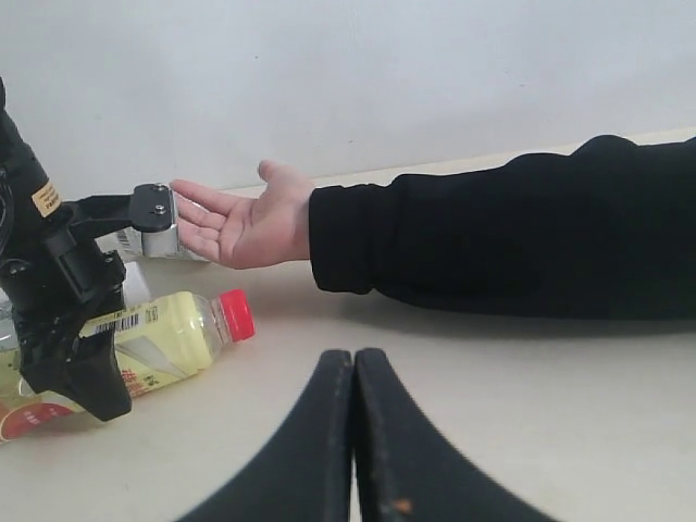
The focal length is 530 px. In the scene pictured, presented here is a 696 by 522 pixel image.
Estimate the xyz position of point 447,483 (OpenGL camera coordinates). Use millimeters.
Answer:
(13, -31, -68)

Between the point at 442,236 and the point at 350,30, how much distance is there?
10.84 inches

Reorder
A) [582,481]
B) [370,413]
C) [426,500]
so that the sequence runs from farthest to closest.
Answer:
1. [582,481]
2. [370,413]
3. [426,500]

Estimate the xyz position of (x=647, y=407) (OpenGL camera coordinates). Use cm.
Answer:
(15.0, -8.4, -27.0)

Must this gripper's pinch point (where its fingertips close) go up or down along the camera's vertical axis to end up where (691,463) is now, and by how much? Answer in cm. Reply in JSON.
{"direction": "down", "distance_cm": 6.7}

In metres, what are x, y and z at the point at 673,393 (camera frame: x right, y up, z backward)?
(0.166, -0.078, -0.274)

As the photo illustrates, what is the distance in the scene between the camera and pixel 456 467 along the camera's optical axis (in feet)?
0.239

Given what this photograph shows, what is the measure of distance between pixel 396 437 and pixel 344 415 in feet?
0.039

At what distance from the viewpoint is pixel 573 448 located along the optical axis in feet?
0.840

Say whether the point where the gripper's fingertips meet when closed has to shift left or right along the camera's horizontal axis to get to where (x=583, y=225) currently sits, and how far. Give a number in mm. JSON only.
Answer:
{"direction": "right", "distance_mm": 127}

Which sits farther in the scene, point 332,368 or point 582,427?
point 582,427

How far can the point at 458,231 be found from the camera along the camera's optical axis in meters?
0.309

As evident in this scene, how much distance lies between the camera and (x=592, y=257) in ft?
0.965

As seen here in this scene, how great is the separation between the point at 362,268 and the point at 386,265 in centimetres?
1.6

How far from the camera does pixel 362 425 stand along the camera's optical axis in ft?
0.309

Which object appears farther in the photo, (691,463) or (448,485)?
(691,463)

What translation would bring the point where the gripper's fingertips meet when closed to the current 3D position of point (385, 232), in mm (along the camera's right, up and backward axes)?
(22, 38, -205)

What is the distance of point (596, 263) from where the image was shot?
0.294 m

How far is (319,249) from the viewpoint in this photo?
0.336 meters

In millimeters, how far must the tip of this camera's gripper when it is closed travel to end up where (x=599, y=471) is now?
183

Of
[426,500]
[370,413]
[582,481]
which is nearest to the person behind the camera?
[426,500]

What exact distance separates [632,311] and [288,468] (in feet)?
0.945

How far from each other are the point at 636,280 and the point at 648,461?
0.309 feet

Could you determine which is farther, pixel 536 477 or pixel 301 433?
pixel 536 477

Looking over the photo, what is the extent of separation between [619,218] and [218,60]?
15.26 inches

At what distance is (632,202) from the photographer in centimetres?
28.7

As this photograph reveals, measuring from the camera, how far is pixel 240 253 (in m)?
0.361
